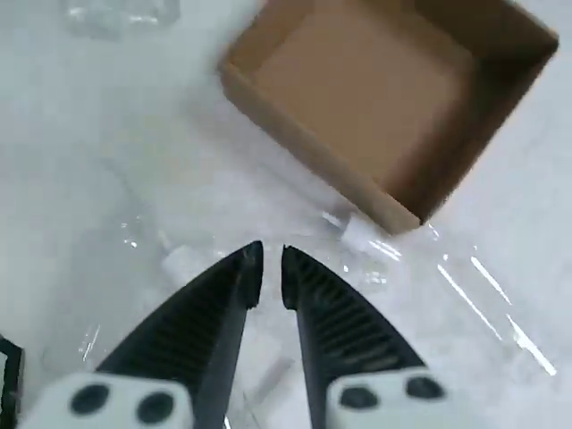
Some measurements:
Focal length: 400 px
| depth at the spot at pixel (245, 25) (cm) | 31 |
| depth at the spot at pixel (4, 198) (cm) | 28 |
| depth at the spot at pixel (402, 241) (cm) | 29 |
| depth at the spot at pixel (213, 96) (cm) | 30 |
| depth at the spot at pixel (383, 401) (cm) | 7 |
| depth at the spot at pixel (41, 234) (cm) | 28 |
